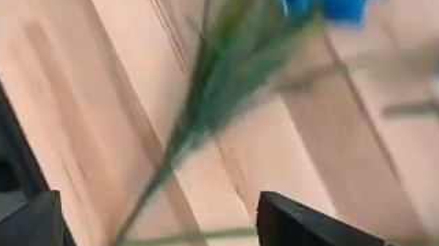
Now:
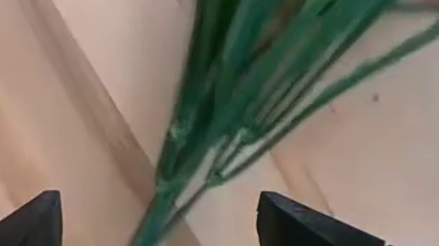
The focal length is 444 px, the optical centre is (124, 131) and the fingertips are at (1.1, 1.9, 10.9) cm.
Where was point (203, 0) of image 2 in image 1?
[195, 74]
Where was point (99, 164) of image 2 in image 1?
[133, 146]
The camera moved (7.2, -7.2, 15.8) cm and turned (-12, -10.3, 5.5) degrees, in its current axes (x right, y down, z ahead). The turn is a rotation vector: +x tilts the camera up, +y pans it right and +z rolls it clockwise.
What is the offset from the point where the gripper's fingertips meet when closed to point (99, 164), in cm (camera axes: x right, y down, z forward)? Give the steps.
Same point in image 1: (133, 146)
Lens distortion: small
With the camera's turn undone = (133, 146) rotated by (12, 10.3, -5.5) degrees = (212, 46)
Shift in y = 46 - 164 = -118 px
Pixels from centre = 46 - 131 = -85 px
Depth = (focal length * move down - pixels from centre * move ahead) / shift = (444 * (-7.2) - (-85) * 15.8) / (-118) = (-3196.8 - (-1343)) / (-118) = -1853.8 / (-118) = 15.7 cm
Right of the camera = (x - centre x) * depth / focal length = (99 - 124) * 15.7 / 444 = -0.9 cm
Down from the camera = (y - centre y) * depth / focal length = (164 - 131) * 15.7 / 444 = 1.2 cm
Offset = (right, down, depth) - fingertips = (-0.9, 1.2, 15.7) - (1.1, 1.9, 10.9) = (-2.0, -0.7, 4.8) cm
Between the fingers? no
